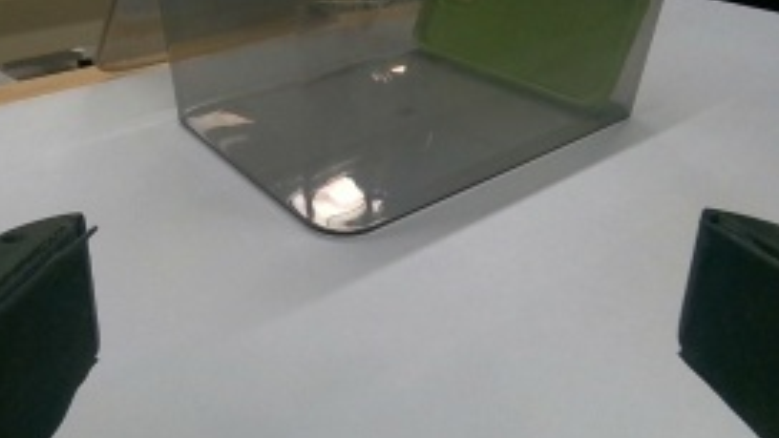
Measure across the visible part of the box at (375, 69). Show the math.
True size ≈ 25.2 cm
Edges: (175, 87), (649, 46)
Apparent size = √((649 − 175)² + (87 − 46)²) = 476 px
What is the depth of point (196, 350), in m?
0.207
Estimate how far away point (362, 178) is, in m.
0.247
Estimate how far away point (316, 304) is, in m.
0.225
